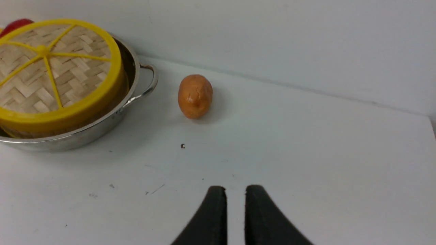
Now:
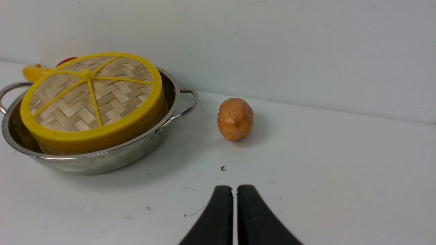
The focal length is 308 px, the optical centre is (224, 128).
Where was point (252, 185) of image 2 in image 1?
[209, 163]
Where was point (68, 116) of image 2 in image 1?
[26, 96]
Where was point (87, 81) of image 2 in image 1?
[43, 58]
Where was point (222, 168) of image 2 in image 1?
[182, 145]
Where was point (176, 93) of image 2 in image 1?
[136, 69]
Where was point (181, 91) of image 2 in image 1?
[141, 66]
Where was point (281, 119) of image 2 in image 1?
[239, 96]
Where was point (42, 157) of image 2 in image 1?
[4, 140]
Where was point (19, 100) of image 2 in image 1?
out of view
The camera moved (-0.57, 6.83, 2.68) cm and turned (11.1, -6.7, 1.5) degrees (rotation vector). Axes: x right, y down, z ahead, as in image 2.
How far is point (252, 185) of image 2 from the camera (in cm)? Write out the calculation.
Same point in image 1: (209, 163)
Lens distortion: small
Without the rotation = (209, 163) rotated by (-11.1, 6.7, -1.5) degrees = (247, 226)
Shift in y = 226 - 185 = 41 px
Pixels from centre = 226 - 128 = 98 px
Depth = (focal length * move down - pixels from centre * move ahead) / shift = (308 * 6.83 - 98 * 2.68) / 41 = (2103.64 - 262.64) / 41 = 1841 / 41 = 44.9 cm
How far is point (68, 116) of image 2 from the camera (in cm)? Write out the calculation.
Same point in image 1: (26, 96)
Lens distortion: small
Without the rotation = (26, 96) rotated by (-11.1, 6.7, -1.5) degrees = (74, 160)
Shift in y = 160 - 116 = 44 px
Pixels from centre = 160 - 128 = 32 px
Depth = (focal length * move down - pixels from centre * move ahead) / shift = (308 * 6.83 - 32 * 2.68) / 44 = (2103.64 - 85.76) / 44 = 2017.88 / 44 = 45.9 cm
